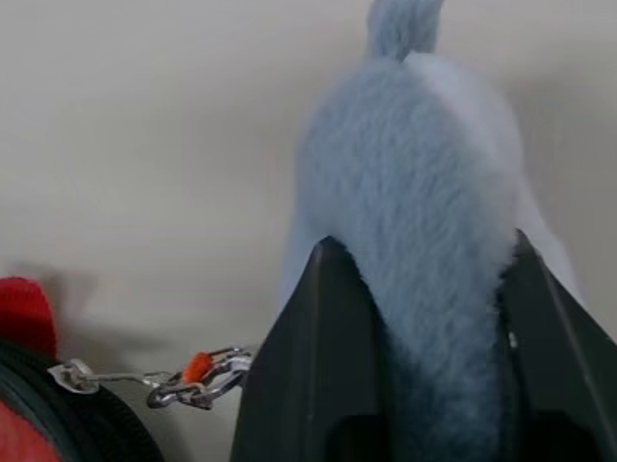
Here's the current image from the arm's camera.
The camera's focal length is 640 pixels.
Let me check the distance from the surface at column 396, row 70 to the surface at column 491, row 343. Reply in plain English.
Close to 0.037m.
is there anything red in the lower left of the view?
yes, a red and black item
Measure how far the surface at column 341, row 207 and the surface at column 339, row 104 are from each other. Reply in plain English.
My estimate is 0.017m.
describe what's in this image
A dark gripper is closed around a fuzzy blue and white plush, with a red and black zippered item and a metal chain at lower left on a pale surface.
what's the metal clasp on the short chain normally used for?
clipping or attaching things together
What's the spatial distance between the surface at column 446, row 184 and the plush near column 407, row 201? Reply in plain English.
Estimated: 0.005m.
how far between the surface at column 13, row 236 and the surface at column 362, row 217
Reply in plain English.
Somewhere around 0.137m.
